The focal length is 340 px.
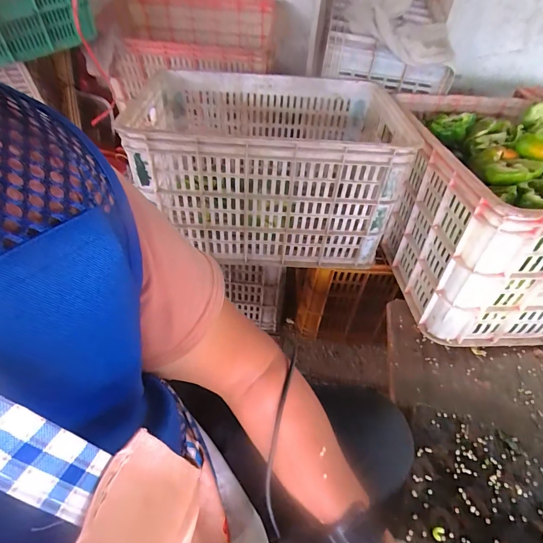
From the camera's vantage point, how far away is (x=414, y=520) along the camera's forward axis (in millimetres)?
426

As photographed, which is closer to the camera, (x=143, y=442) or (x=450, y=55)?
(x=143, y=442)

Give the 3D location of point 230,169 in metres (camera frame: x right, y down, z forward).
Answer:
(-0.071, -0.177, 0.583)

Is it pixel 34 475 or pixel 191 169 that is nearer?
pixel 34 475

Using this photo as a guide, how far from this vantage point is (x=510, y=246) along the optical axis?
0.46m

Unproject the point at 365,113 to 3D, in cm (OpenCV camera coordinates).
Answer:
(22.8, -38.2, 81.4)

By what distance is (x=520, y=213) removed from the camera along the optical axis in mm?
422

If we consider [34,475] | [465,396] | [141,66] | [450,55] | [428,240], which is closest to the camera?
[34,475]

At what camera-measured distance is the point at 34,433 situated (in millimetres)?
122

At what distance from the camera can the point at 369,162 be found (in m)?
0.58

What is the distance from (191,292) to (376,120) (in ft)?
2.28

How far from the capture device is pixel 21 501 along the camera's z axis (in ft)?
0.39

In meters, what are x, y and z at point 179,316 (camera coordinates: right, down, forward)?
(-0.065, 0.032, 0.239)

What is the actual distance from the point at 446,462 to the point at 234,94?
0.83m

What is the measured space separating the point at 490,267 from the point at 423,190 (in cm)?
20.4

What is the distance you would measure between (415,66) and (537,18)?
69.9 cm

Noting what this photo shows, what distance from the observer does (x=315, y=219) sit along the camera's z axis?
66.3 cm

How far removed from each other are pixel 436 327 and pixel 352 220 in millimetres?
250

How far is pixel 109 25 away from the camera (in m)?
0.86

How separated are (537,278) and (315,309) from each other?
482mm

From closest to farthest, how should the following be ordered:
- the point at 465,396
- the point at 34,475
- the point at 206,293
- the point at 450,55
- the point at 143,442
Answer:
the point at 34,475 < the point at 143,442 < the point at 206,293 < the point at 465,396 < the point at 450,55

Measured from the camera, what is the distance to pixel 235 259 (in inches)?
29.03
